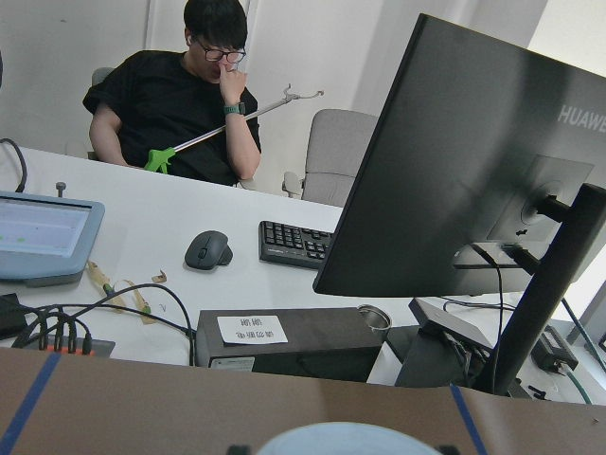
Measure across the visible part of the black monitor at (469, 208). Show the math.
Actual span ~ 31.0 cm
Edge pixels: (435, 295), (531, 52)
Span in the image = sqrt((531 - 435)**2 + (295 - 52)**2) = 261 px
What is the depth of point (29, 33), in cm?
191.7
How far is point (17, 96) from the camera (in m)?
2.027
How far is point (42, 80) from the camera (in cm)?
200.9
